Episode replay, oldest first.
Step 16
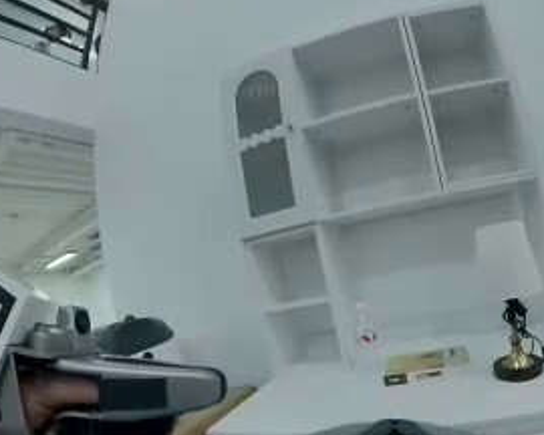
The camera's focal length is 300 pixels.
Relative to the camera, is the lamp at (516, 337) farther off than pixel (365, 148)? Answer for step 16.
Nope
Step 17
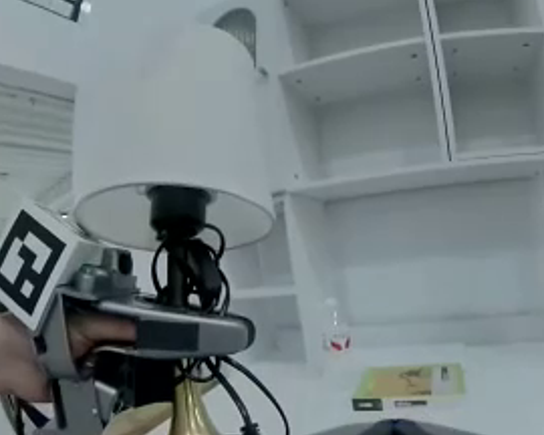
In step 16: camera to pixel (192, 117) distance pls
I'd say 1.68 meters.
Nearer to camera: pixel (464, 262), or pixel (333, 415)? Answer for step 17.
Looks like pixel (333, 415).
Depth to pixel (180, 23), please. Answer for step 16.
It's about 1.85 meters away.
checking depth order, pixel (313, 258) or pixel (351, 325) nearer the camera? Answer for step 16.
It looks like pixel (351, 325) is nearer.
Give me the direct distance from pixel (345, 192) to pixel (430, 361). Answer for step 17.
roughly 0.54 meters
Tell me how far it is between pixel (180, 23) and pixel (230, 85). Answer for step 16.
1.00 meters or so.
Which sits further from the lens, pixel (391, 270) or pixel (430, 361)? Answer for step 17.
It's pixel (391, 270).
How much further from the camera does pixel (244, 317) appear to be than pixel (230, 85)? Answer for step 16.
0.20 meters more distance.
